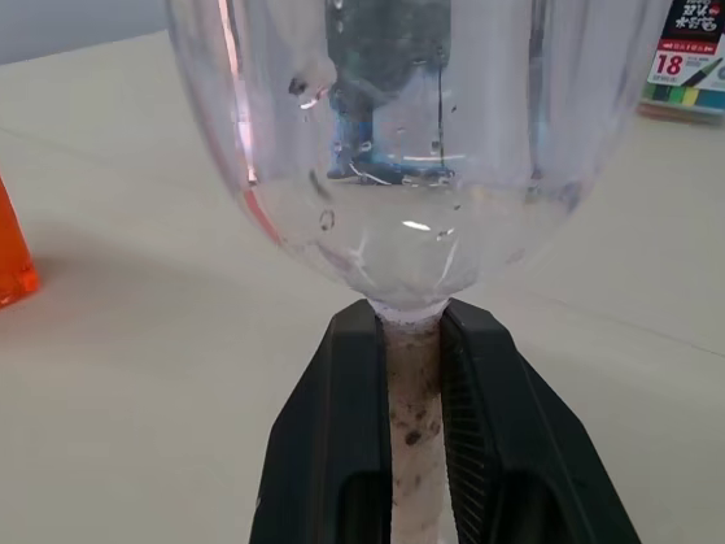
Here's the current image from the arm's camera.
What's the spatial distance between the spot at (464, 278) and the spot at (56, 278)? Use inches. 8.8 inches
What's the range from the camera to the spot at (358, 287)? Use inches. 3.3 inches
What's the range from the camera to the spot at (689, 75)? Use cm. 42.3 centimeters
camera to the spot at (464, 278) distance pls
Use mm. 83 millimeters
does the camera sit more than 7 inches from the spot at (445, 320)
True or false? false
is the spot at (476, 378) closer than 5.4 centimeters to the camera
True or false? false
